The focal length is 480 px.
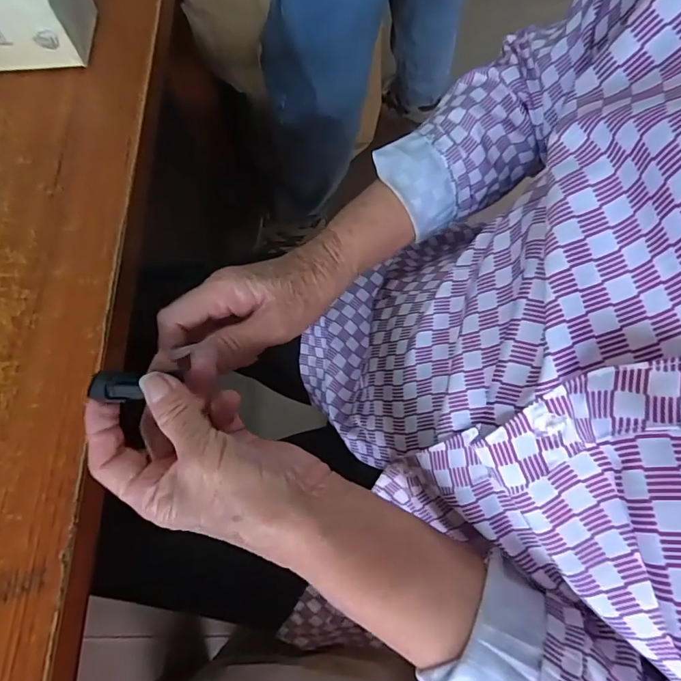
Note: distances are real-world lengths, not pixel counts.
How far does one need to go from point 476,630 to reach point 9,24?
0.553 m

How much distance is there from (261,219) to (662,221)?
2.696 ft

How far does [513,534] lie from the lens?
259 millimetres

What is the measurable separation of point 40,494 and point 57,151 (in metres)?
0.285

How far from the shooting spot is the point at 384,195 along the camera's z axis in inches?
13.09

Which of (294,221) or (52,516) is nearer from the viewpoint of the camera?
(52,516)

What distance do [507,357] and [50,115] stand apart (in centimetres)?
43.9

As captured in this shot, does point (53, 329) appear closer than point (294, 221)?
Yes

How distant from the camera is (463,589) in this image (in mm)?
235

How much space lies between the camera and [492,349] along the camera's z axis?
0.267m

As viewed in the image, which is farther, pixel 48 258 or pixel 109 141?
pixel 109 141

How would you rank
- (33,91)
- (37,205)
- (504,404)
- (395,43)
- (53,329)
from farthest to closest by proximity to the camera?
(395,43), (33,91), (37,205), (53,329), (504,404)

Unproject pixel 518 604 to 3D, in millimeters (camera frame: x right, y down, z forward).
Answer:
(86, 128, 237)

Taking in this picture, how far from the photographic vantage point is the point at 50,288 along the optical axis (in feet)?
1.156

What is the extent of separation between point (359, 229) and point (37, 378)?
0.248 m

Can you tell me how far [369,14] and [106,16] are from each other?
33.2cm

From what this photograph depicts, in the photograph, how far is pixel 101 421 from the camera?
253mm

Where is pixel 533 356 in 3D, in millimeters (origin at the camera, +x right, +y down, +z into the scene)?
(90, 7, 227)

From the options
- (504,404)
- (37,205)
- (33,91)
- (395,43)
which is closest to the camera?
(504,404)

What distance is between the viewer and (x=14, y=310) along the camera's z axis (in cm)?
34.5

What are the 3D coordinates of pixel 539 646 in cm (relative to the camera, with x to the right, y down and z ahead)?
(9.1, 14.1, 22.6)

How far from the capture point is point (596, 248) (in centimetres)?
21.3

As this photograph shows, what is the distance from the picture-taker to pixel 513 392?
225 millimetres
